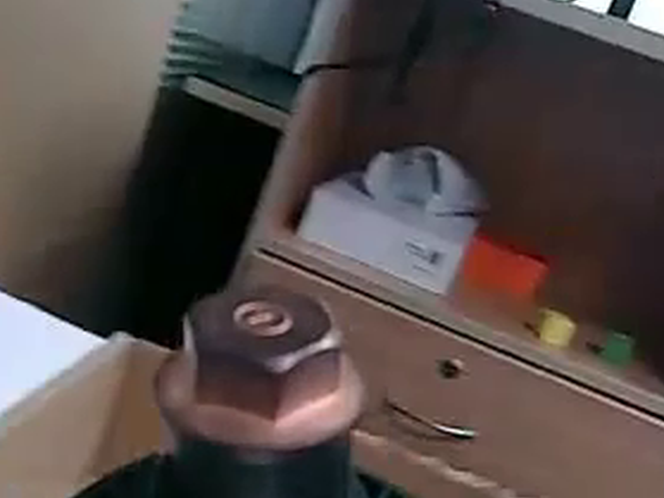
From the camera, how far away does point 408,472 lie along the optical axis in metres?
0.318

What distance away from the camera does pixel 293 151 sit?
3.457 feet

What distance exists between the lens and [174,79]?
1.347 m

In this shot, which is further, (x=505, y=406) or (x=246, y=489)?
(x=505, y=406)

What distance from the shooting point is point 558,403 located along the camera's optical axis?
1.003m

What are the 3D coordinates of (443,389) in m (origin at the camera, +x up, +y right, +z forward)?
(-0.134, 0.107, 1.030)

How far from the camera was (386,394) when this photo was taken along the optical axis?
1.046m

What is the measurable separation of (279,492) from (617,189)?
114.1cm

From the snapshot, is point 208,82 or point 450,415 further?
point 208,82

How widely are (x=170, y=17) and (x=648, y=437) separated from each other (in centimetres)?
70.8

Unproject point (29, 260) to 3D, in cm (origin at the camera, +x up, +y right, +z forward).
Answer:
(-1.2, -32.6, 114.7)

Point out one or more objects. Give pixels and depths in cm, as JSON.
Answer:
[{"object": "sleeved copper bolt", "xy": [265, 377], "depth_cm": 11.0}]

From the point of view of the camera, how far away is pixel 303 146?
1075 millimetres

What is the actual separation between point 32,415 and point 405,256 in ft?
2.793

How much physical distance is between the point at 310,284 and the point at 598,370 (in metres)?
0.282

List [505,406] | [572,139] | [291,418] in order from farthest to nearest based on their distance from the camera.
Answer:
[572,139], [505,406], [291,418]

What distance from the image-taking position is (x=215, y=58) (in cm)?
145.4

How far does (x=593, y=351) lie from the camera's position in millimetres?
1078
